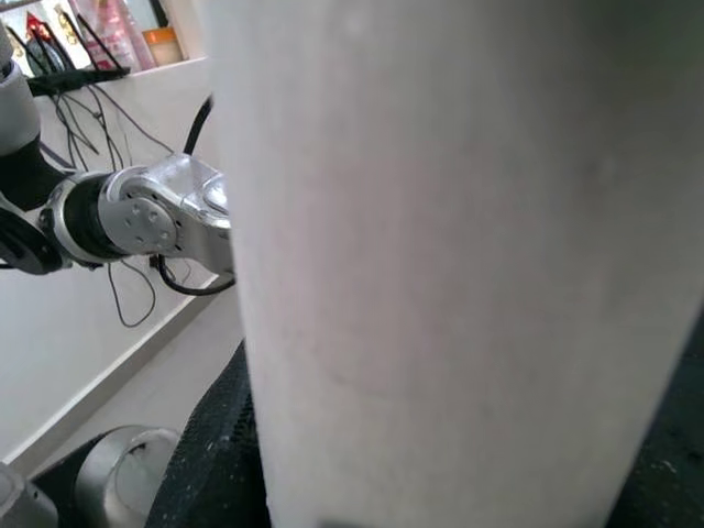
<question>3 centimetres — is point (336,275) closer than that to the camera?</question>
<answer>Nope</answer>
